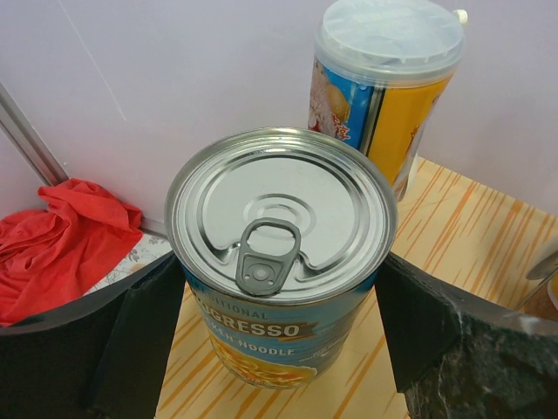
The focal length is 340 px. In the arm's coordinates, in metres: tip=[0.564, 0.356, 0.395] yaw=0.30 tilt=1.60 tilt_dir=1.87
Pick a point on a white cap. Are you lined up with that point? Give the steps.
White cap: pixel (407, 43)
Where the gripper would land if lowered straight down: (280, 256)
Offset right in the picture ≈ 0.054 m
Offset up in the picture ≈ 0.063 m
Picture right, in the arm's axes = (cos(yaw), sin(yaw)) = (cos(0.30), sin(0.30)) = (0.955, 0.296)
Picture up, in the arm's axes = (-sin(yaw), cos(yaw)) = (-0.296, 0.955)
Move = offset right × picture right + offset up × picture up = 0.054 × (0.955, 0.296) + 0.063 × (-0.296, 0.955) = (0.033, 0.076) m
Target = tip + move = (0.564, 0.356) + (0.033, 0.076) = (0.597, 0.432) m
Length of the move = √(0.033² + 0.076²) = 0.083 m
Lined up (within 0.02 m)? 0.083 ≥ 0.02, so no
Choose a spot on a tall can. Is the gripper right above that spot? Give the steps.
Tall can: pixel (388, 57)
Where the gripper would land if lowered straight down: (280, 256)
Offset right in the picture ≈ 0.045 m
Offset up in the picture ≈ 0.053 m
Picture right, in the arm's axes = (cos(yaw), sin(yaw)) = (cos(0.30), sin(0.30)) = (0.955, 0.296)
Picture up, in the arm's axes = (-sin(yaw), cos(yaw)) = (-0.296, 0.955)
Move = offset right × picture right + offset up × picture up = 0.045 × (0.955, 0.296) + 0.053 × (-0.296, 0.955) = (0.027, 0.064) m
Target = tip + move = (0.564, 0.356) + (0.027, 0.064) = (0.591, 0.420) m
Length of the move = √(0.027² + 0.064²) = 0.069 m
Lined up (within 0.02 m)? 0.069 ≥ 0.02, so no
